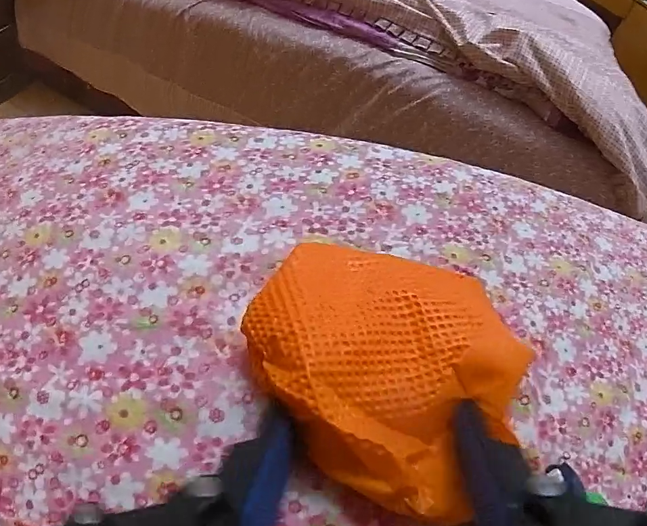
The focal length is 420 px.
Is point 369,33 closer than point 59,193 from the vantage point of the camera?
No

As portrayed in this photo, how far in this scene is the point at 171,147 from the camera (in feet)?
0.631

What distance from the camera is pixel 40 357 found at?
0.118 meters

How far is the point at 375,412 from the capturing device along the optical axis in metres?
0.100

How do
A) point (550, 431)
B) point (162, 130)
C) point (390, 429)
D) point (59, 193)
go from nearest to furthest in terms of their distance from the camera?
point (390, 429) → point (550, 431) → point (59, 193) → point (162, 130)

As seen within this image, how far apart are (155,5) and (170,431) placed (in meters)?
0.901

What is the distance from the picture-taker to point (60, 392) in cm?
11.2

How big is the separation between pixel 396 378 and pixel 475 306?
1.48 inches

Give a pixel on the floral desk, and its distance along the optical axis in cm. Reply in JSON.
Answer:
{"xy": [48, 294], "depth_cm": 13.3}

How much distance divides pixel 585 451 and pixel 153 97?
0.984m

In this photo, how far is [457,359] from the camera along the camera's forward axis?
4.20 inches

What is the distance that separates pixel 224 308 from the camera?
0.142 metres

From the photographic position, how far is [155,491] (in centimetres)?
9.9

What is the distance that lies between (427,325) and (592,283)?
129 millimetres

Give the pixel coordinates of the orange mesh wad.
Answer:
(380,355)

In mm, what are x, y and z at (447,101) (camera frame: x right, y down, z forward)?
(177, -246, 573)

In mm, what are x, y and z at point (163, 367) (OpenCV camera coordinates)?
(-52, 32, 125)

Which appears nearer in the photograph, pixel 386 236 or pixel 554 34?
pixel 386 236

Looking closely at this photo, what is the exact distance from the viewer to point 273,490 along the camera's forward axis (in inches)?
3.39
